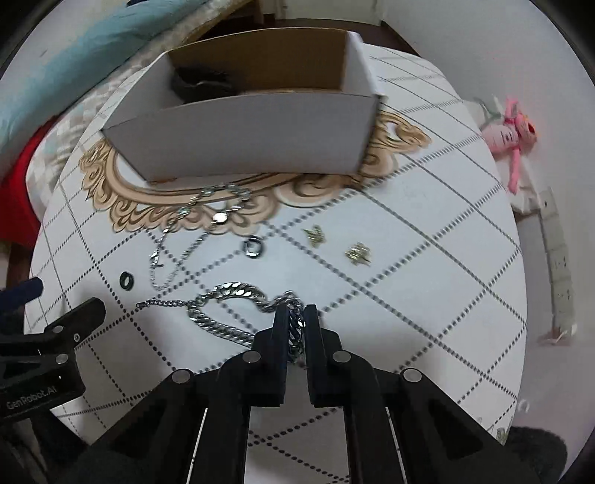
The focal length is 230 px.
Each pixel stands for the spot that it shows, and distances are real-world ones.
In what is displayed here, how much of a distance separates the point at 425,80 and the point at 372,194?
0.228 meters

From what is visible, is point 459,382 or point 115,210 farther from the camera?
point 115,210

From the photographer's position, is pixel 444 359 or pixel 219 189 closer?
pixel 444 359

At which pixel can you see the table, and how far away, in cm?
[428,298], 12.9 cm

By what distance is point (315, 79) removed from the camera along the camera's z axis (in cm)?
17.7

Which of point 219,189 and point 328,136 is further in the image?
point 219,189

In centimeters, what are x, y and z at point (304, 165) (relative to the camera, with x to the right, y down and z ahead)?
(0.5, -5.9, 14.9)

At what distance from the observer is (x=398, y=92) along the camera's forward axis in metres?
0.190

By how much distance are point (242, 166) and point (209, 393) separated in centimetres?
13.9

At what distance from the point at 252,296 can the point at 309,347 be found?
0.057 m

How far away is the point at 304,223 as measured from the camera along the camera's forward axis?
146mm

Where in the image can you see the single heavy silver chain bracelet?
(227,294)

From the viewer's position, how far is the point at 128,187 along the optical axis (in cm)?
16.3

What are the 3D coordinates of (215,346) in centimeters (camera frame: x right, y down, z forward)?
(-4.8, 5.6, 12.5)

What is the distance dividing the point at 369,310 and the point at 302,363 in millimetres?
50

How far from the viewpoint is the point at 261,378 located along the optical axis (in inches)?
2.79

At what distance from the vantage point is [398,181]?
0.154 meters

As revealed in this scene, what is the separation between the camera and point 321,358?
8.1 centimetres

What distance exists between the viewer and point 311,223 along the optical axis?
14.6cm
